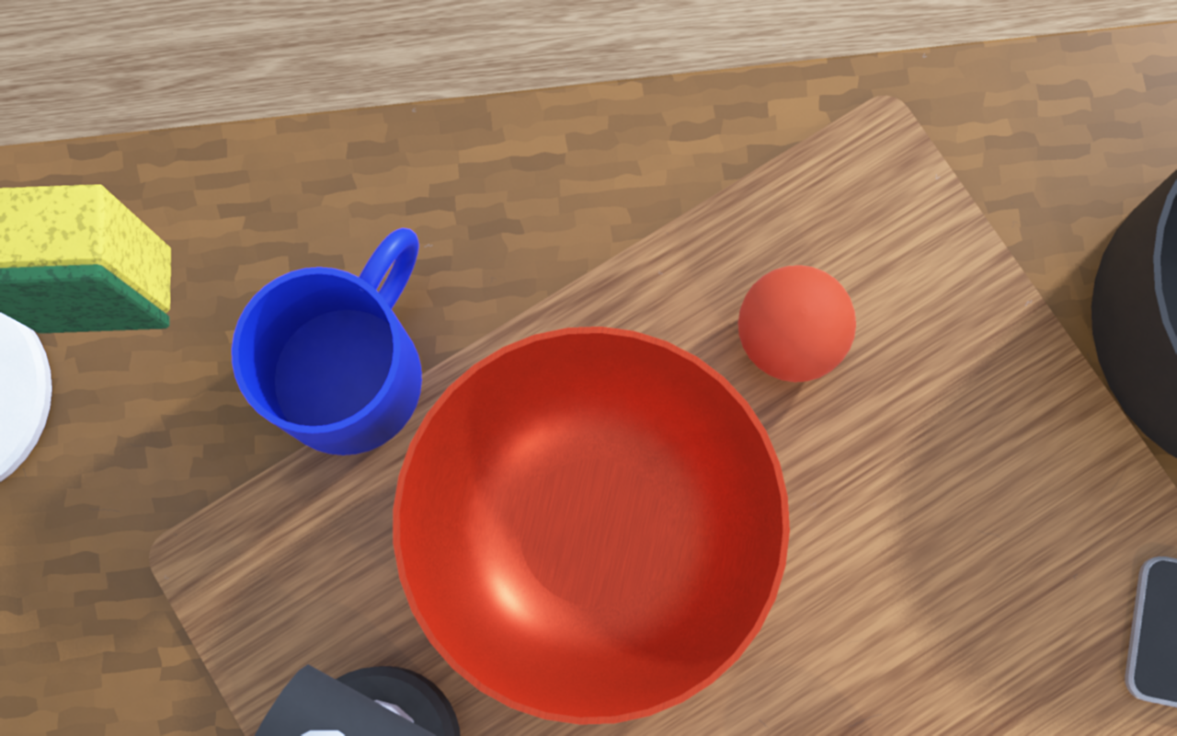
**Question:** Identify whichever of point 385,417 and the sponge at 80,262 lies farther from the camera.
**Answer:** point 385,417

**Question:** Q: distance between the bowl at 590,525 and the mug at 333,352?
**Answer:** roughly 6.1 inches

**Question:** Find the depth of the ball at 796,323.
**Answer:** roughly 27.3 inches

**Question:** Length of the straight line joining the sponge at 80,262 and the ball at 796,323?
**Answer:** roughly 12.7 inches

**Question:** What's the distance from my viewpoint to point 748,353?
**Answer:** roughly 28.3 inches

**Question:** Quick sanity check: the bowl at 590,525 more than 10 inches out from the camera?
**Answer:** yep

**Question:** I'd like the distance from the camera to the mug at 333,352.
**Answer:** roughly 29.4 inches

